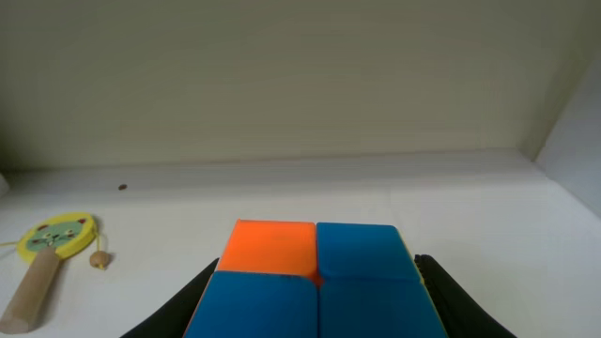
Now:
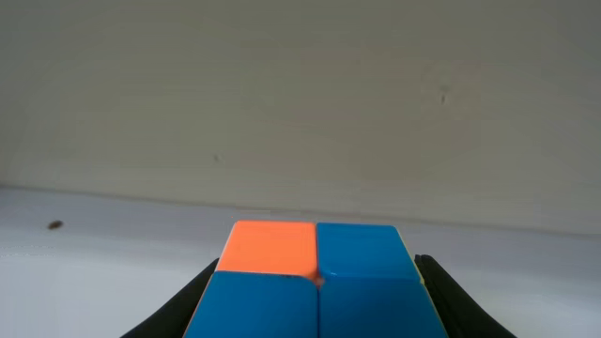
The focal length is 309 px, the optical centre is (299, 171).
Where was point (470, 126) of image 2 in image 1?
[393, 86]
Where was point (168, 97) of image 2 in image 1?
[186, 90]
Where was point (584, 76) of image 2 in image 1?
[459, 47]
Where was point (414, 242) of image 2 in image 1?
[365, 169]
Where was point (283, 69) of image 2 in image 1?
[263, 62]
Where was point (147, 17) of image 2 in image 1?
[167, 37]
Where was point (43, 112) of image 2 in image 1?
[96, 111]
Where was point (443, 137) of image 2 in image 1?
[376, 96]
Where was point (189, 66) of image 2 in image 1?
[198, 67]
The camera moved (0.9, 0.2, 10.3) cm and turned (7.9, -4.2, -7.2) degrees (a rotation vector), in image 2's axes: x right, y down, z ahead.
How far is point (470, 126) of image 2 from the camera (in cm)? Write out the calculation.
In image 1: (393, 86)
Lens distortion: small
Without the rotation = (393, 86) rotated by (-7.9, 4.2, 7.2) degrees = (423, 142)
Parallax in x = 423 - 470 = -47 px
Pixels from centre = 423 - 299 = 124 px
Depth = (focal length × move right - pixels from centre × move ahead) / parallax = (309 × 0.9 - 124 × 10.3) / (-47) = (278.1 - 1277.2) / (-47) = -999.1 / (-47) = 21.3 cm
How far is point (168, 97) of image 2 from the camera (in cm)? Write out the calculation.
In image 1: (186, 90)
Lens distortion: small
Without the rotation = (186, 90) rotated by (-7.9, 4.2, 7.2) degrees = (222, 124)
Parallax in x = 222 - 168 = 54 px
Pixels from centre = 222 - 299 = -77 px
Depth = (focal length × move right - pixels from centre × move ahead) / parallax = (309 × 0.9 - (-77) × 10.3) / 54 = (278.1 - (-793.1)) / 54 = 1071.2 / 54 = 19.8 cm
